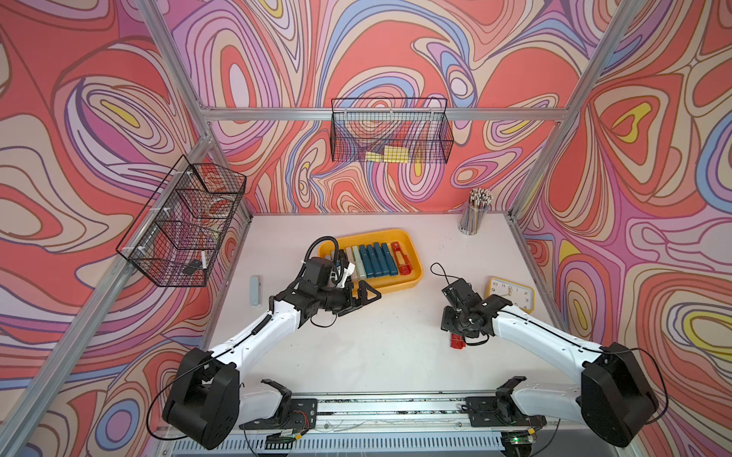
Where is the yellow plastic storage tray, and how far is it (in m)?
(409, 240), 1.055 m
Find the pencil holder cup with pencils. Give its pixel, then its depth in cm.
(480, 199), 102.6 cm
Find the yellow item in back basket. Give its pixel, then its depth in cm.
(397, 154), 94.0 cm
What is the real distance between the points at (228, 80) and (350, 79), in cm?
36.8
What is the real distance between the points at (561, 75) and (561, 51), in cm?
6.8
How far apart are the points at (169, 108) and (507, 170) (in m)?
1.163
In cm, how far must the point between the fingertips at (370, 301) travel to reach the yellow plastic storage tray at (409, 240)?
34.3
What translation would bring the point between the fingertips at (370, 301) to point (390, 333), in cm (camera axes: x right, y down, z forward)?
6.3, 12.4, 9.0
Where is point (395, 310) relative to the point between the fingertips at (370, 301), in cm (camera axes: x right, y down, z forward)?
8.4, 6.2, 13.9
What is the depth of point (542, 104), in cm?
91.5
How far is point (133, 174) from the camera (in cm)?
67.1
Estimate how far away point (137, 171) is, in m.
0.683
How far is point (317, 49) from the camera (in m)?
0.801
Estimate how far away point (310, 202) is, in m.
1.225
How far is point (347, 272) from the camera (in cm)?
78.0
